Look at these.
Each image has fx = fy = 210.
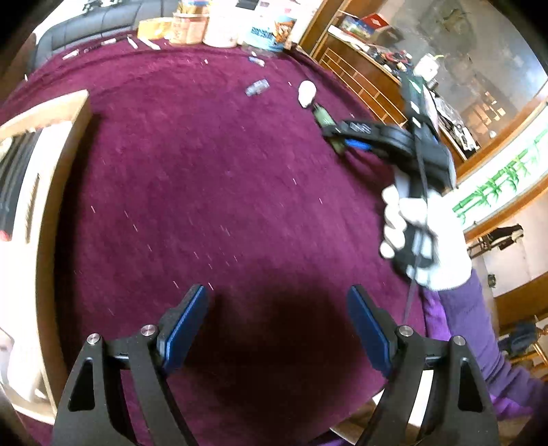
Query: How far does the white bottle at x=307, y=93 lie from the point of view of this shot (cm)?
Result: 31
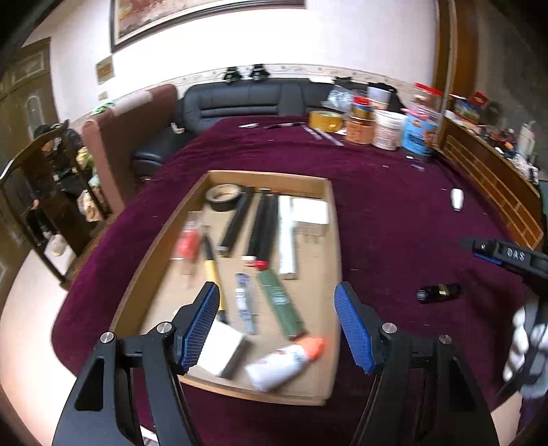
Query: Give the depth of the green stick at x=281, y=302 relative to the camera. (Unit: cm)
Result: 19
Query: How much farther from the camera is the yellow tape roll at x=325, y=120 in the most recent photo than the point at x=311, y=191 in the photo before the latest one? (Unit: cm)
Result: 33
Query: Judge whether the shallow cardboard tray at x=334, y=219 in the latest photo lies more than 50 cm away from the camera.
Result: No
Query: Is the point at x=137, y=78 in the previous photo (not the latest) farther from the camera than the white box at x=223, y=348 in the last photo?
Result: Yes
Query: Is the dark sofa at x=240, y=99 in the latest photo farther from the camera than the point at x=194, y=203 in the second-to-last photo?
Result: Yes
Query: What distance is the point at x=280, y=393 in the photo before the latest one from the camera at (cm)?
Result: 13
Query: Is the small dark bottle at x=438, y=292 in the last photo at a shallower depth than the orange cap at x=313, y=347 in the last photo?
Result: No
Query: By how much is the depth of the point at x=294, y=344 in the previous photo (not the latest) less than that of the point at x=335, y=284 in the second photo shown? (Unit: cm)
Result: 4
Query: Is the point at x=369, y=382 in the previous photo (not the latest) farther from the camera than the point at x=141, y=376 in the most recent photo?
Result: Yes
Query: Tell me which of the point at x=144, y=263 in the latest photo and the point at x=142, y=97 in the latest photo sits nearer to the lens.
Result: point at x=144, y=263 in the latest photo
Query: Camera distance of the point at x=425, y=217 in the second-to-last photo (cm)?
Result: 16
